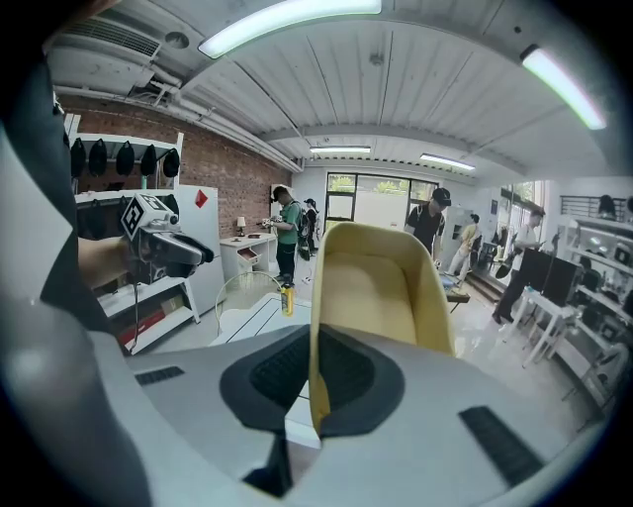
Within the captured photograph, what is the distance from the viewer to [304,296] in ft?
7.442

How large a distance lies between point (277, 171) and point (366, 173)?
8.660ft

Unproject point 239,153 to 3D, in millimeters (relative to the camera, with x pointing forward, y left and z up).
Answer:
(2394, 1469, 1919)

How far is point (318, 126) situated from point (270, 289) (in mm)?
3050

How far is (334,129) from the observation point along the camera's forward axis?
7.223 ft

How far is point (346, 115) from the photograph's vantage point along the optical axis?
1.876m

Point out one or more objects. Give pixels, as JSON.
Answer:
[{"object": "container", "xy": [381, 288]}]

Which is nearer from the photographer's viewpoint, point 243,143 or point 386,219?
point 243,143

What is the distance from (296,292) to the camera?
2.355m

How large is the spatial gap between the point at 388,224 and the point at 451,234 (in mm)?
1860

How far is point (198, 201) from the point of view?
132.6 centimetres

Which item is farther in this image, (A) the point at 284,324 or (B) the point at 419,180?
(B) the point at 419,180

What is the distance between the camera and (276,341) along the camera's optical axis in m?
0.067

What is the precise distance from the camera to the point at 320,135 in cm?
229.3

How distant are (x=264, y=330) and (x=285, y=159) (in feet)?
12.213

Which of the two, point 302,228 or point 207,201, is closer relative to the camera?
point 207,201

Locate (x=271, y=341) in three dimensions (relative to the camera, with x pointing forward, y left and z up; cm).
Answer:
(6.7, 2.2, -4.4)

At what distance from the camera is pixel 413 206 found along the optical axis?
3971mm
